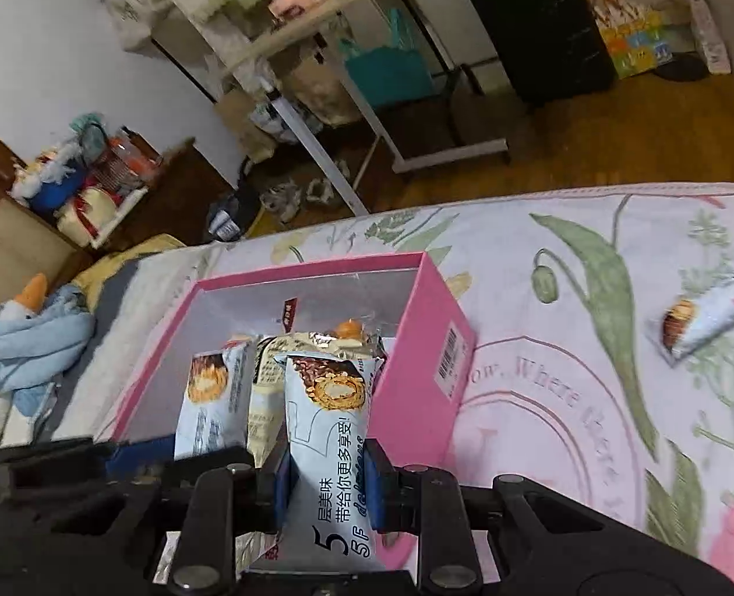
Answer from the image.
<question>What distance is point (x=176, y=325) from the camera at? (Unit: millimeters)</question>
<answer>437 millimeters</answer>
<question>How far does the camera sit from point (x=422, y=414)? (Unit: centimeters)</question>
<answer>27.9 centimeters</answer>
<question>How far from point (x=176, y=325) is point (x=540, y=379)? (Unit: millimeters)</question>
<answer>364 millimeters</answer>
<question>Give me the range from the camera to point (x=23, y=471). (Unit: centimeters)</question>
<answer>13.5 centimeters</answer>
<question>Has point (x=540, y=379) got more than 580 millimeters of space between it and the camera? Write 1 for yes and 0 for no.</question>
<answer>0</answer>
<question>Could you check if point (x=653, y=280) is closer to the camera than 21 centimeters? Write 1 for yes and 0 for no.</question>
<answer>0</answer>
